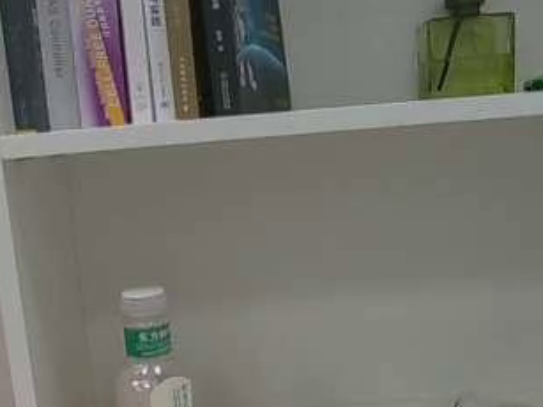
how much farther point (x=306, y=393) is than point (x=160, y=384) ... 24.4 centimeters
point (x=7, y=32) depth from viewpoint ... 59.1 centimeters
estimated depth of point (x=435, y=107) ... 55.1 centimeters
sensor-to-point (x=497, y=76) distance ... 77.2 centimeters
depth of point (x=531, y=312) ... 84.3 centimeters
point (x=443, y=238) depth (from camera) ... 82.7 centimeters
